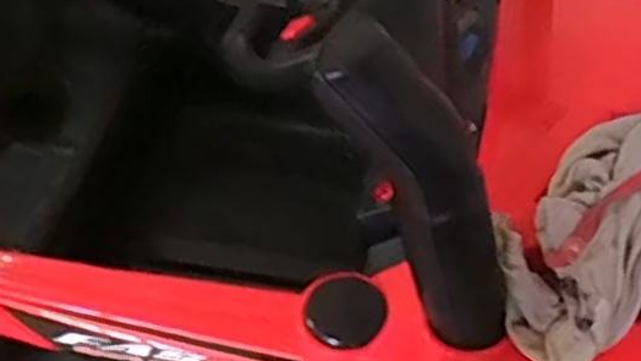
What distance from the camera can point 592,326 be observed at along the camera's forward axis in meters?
0.380

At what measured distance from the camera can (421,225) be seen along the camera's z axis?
35.8 centimetres

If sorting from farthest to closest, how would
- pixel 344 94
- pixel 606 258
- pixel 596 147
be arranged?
pixel 596 147
pixel 606 258
pixel 344 94

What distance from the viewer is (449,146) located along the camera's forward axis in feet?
1.129

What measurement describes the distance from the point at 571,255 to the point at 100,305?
247 mm

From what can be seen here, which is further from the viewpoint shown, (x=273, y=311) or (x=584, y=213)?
(x=273, y=311)

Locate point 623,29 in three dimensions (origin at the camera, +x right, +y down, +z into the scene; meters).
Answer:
(0.201, -0.100, 0.565)

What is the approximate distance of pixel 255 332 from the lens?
0.453 meters

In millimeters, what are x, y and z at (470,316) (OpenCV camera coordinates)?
(70, 63, 396)

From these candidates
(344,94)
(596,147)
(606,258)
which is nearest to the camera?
(344,94)

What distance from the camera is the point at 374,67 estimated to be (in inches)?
12.69

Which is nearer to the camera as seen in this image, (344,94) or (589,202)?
(344,94)

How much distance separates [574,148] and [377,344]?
0.486 ft

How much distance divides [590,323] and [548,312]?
0.085ft

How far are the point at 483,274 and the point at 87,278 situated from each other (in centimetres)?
21.8

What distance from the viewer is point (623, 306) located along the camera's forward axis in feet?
1.273

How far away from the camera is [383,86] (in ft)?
1.061

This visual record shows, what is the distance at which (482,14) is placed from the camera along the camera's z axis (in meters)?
0.583

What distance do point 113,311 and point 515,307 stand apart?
0.212 meters

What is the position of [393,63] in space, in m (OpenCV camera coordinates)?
(0.028, -0.045, 0.328)

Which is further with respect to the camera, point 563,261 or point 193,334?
point 193,334

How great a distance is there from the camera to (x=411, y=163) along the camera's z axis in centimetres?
33.9

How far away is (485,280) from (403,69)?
0.382ft
